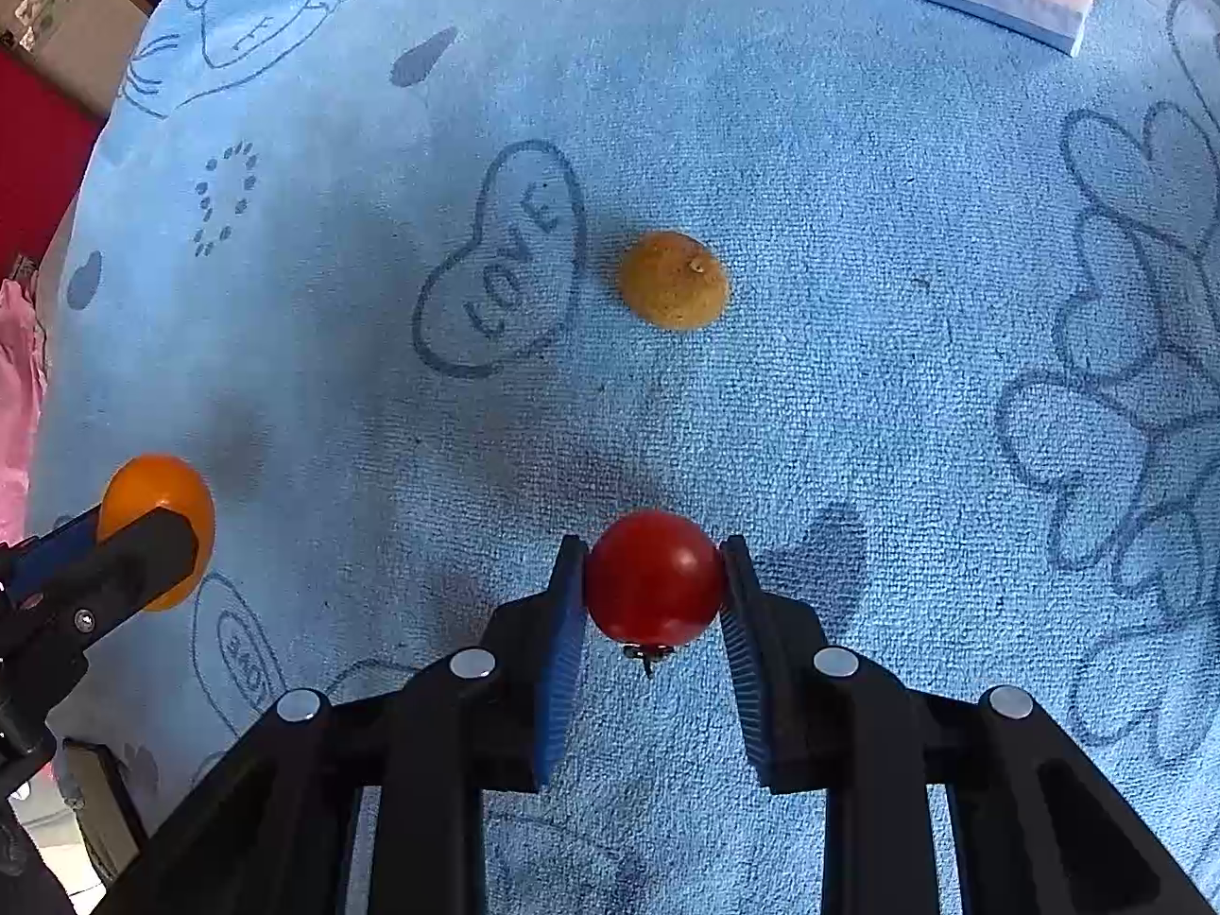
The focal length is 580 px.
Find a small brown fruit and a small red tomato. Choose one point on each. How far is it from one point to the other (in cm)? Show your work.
Small brown fruit: pixel (673, 283), depth: about 14.0 cm
Small red tomato: pixel (652, 573), depth: about 10.9 cm
Offset in the image plane: about 6.3 cm
Depth offset = 14.0 - 10.9 = 3.1 cm
Distance = sqrt(offset in the image plane^2 + depth offset^2) = sqrt(6.3^2 + 3.1^2) = 7.0 cm
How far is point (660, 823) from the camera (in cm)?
12.8
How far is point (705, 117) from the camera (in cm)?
16.5
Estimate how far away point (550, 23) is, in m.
0.19
